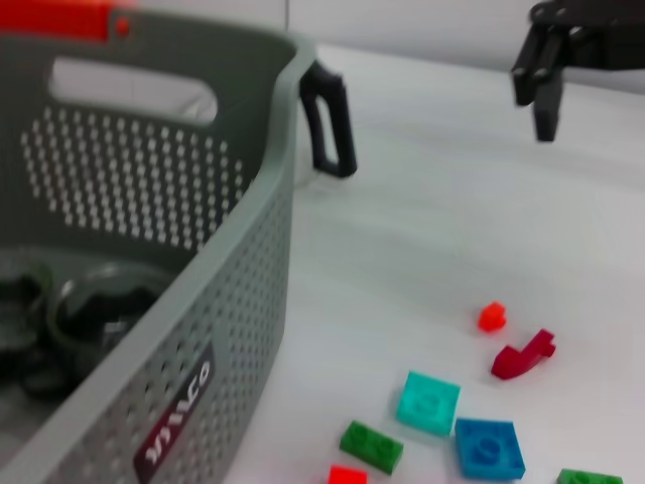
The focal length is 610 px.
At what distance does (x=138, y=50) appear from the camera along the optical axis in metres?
0.356

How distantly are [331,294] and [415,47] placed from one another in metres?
0.559

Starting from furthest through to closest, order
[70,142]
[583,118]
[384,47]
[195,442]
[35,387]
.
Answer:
[384,47] > [583,118] > [70,142] > [35,387] > [195,442]

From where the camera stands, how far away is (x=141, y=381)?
18.9cm

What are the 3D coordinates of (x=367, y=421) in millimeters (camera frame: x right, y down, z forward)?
(29, 100, 351)

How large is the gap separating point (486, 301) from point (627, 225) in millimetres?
187

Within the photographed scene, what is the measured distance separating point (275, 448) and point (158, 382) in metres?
0.149

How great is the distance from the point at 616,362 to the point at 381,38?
0.621m

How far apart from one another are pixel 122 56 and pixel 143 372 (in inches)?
9.27

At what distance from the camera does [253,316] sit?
0.296m

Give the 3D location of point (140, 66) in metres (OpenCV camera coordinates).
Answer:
(-0.102, -0.105, 0.360)

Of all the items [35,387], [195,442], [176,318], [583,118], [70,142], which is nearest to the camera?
[176,318]

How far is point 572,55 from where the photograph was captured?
1.153ft

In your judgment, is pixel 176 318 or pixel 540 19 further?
pixel 540 19

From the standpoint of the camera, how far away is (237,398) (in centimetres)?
29.6

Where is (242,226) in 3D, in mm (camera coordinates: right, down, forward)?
(-28, -8, 233)

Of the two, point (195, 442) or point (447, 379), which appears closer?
point (195, 442)

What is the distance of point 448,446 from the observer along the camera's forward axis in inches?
13.42

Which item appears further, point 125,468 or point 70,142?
point 70,142

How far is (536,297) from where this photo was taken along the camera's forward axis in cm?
45.2

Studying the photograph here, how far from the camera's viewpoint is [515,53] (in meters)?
0.849

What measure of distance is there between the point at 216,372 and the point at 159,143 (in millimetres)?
182

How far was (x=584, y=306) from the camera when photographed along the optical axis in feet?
1.465
